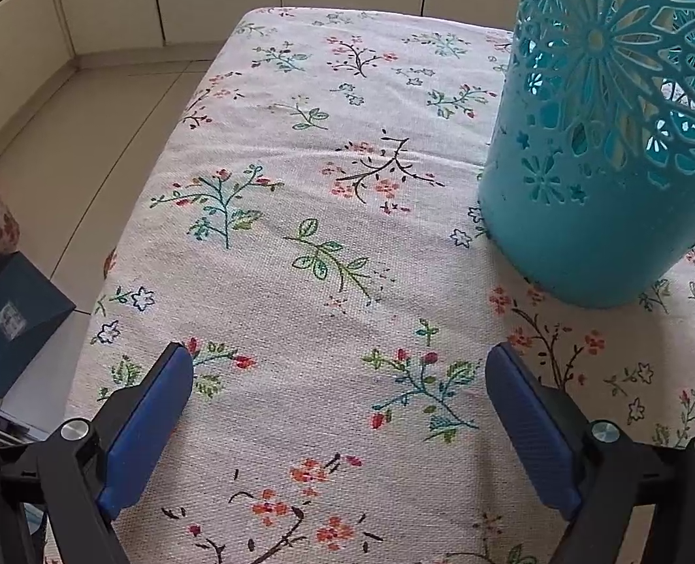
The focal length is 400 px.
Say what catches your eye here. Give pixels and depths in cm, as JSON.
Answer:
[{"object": "blue dustpan", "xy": [7, 317], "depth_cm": 53.7}, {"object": "teal cut-out basket", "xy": [647, 95], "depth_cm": 7.3}, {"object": "floral tablecloth", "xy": [327, 219], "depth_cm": 16.2}]

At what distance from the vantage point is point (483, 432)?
12.0 cm

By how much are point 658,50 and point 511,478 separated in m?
0.128

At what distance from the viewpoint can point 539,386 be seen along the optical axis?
9.2 centimetres

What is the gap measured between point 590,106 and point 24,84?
132.0cm

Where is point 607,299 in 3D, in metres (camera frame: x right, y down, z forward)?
(0.107, 0.010, 0.141)

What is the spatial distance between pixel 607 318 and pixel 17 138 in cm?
134.4

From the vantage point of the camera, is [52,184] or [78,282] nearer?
[78,282]

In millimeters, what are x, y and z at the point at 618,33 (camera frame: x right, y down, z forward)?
(69, -59, 69)

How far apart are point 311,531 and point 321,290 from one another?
8.3 cm

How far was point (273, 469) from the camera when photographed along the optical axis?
0.358 ft

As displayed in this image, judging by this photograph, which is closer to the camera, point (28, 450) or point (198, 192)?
point (28, 450)

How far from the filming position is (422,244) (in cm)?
16.0

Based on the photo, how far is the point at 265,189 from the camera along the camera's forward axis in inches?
6.62

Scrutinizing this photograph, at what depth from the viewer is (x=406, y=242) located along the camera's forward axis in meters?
0.159

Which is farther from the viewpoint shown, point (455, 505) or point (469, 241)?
point (469, 241)

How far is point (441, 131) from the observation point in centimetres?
20.2

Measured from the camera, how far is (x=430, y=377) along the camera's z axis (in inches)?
5.09
